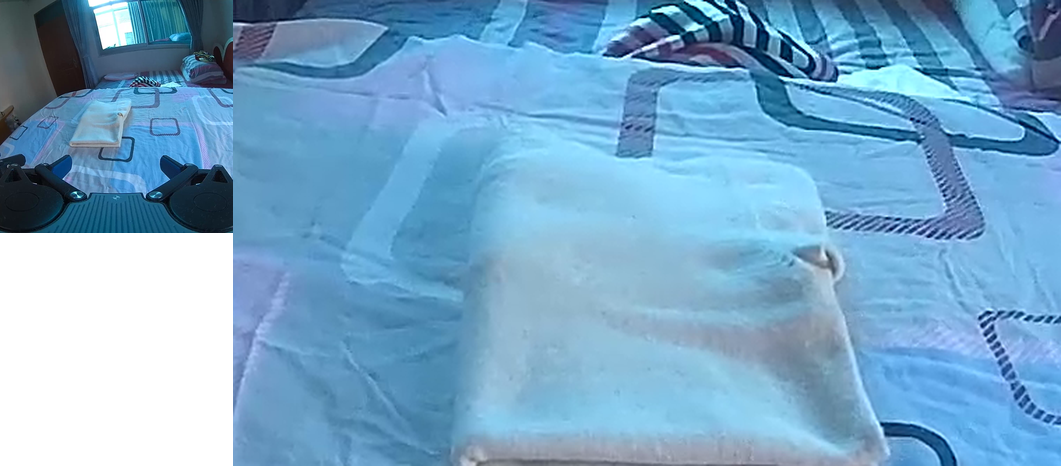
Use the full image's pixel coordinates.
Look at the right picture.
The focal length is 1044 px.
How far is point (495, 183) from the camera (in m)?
0.572
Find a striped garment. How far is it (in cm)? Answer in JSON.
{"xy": [717, 19], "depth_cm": 128.2}
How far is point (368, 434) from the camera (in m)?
0.439
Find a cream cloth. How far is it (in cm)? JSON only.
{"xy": [661, 322], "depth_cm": 47.5}
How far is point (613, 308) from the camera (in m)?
0.479
